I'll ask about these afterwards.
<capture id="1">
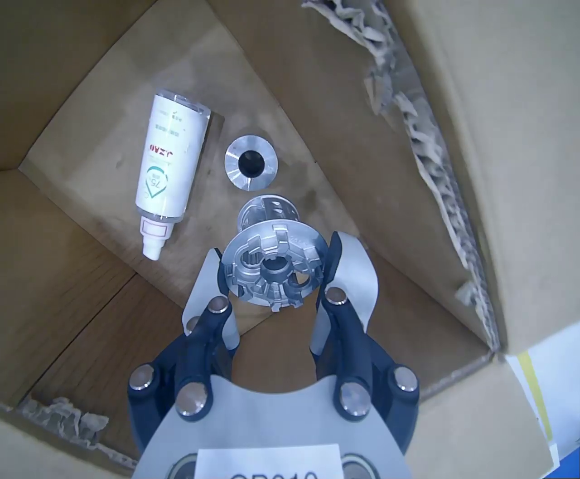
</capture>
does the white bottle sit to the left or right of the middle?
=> Left.
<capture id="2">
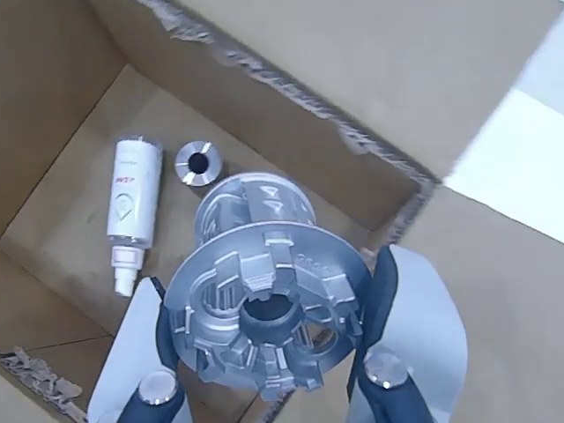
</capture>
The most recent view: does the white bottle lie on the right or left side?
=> Left.
